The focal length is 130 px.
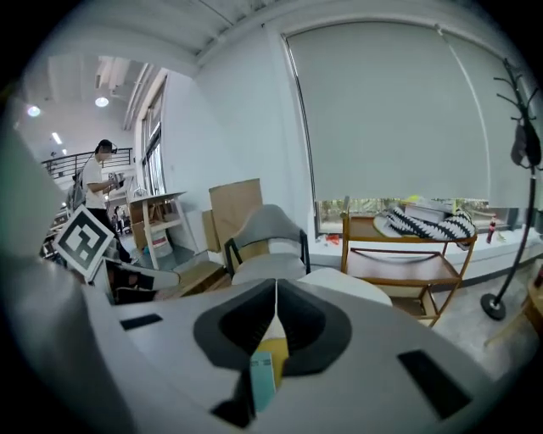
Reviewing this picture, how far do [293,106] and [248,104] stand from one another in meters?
0.406

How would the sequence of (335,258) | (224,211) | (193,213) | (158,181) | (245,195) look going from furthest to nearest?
(158,181) → (193,213) → (224,211) → (245,195) → (335,258)

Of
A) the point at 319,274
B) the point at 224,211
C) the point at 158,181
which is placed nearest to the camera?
the point at 319,274

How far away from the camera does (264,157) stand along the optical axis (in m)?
0.910

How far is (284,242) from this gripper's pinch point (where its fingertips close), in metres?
0.933

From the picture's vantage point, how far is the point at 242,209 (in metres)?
1.088

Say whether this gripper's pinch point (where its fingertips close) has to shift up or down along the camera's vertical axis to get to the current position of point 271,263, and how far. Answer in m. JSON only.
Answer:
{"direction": "down", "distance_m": 0.247}

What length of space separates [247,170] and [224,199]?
35.8 cm

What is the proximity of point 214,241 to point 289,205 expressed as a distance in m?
0.992

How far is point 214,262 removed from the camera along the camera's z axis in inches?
52.20

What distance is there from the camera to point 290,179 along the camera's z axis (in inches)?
33.86

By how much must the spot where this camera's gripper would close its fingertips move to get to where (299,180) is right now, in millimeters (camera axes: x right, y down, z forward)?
(170, -294, 725)

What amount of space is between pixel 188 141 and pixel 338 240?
198.9cm

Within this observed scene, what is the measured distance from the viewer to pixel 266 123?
0.830 m

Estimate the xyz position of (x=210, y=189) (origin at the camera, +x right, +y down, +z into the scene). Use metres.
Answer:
(-0.650, -0.276, 1.191)

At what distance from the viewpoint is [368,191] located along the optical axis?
81.2 cm

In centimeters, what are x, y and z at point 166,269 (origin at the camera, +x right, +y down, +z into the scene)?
(-111.2, 54.4, 102.0)

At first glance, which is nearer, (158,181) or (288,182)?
(288,182)

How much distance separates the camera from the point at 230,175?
1.098m

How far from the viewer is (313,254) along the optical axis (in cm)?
92.2

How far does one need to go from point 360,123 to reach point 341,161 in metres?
0.325

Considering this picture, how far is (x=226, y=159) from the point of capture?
1073mm

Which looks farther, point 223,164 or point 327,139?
point 223,164

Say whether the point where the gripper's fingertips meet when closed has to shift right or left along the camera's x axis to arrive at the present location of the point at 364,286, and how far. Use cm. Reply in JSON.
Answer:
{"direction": "right", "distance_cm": 38.3}

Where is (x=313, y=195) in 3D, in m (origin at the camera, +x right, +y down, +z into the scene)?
(0.307, -0.174, 1.007)

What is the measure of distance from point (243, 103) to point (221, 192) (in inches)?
32.32

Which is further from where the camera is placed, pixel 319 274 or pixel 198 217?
pixel 198 217
